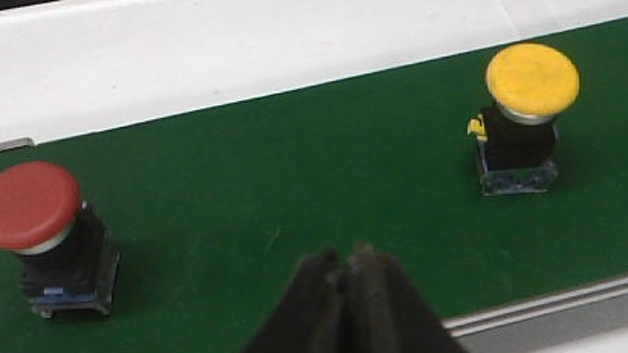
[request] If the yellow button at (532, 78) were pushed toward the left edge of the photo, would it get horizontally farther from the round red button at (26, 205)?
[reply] no
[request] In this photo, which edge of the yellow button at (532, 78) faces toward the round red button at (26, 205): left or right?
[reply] left
